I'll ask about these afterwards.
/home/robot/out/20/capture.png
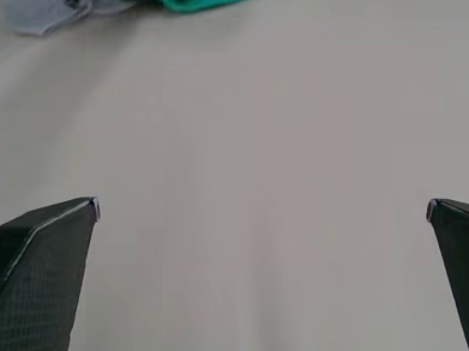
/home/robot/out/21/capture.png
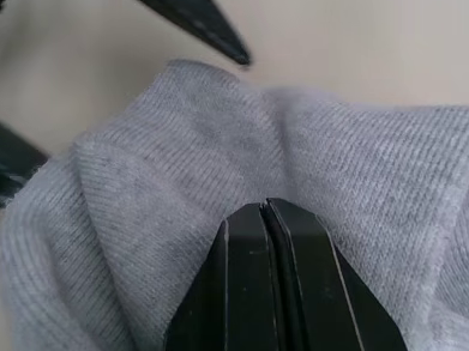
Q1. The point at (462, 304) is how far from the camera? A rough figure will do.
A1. 92mm

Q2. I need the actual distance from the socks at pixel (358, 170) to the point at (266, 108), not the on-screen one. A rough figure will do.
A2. 33mm

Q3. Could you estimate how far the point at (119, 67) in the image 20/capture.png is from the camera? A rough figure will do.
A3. 413mm

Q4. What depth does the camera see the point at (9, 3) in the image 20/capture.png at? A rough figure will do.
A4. 504mm

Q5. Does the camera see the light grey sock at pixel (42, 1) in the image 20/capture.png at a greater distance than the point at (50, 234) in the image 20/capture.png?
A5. yes

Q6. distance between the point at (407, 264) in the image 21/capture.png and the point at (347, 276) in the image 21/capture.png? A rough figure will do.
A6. 18mm

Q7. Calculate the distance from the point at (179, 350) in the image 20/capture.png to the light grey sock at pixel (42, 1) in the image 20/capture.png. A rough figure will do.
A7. 429mm

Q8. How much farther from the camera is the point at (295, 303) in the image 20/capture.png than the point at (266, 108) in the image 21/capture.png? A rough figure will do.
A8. 105mm

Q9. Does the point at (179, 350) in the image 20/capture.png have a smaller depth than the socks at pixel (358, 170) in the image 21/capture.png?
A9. no

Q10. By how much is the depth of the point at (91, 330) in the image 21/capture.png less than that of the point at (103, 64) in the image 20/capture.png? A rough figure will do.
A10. 330mm

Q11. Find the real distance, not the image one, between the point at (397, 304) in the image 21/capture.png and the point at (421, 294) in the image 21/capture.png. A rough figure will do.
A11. 4mm

